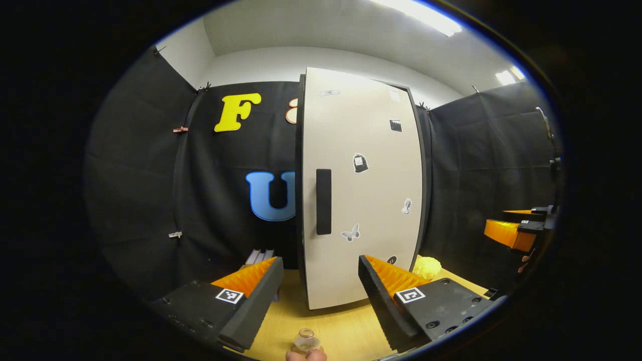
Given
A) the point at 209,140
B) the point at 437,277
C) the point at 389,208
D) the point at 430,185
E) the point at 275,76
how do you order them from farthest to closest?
the point at 430,185 → the point at 275,76 → the point at 209,140 → the point at 437,277 → the point at 389,208

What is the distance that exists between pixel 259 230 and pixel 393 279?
0.858 meters

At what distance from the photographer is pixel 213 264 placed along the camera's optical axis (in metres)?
0.748

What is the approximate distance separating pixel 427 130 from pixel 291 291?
157.7 cm

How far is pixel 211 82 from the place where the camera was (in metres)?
0.798

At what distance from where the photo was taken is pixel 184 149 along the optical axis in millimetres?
697

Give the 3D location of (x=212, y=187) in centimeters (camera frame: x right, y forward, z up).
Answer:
(-61.0, 77.6, -3.0)

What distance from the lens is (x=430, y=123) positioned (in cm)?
104.6

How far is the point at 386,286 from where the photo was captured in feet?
0.272

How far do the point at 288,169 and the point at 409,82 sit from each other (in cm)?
146.3

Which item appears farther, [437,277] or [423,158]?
[437,277]

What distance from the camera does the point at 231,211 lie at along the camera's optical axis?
791 mm

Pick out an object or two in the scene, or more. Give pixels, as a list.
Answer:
- small glass bottle (306, 340)

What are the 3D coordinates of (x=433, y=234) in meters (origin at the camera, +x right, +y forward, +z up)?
(0.824, 0.888, -0.424)

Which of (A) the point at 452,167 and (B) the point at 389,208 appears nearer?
(B) the point at 389,208

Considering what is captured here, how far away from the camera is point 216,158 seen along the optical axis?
0.790 meters

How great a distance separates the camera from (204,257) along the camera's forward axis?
734 mm

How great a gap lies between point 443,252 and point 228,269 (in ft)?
4.655
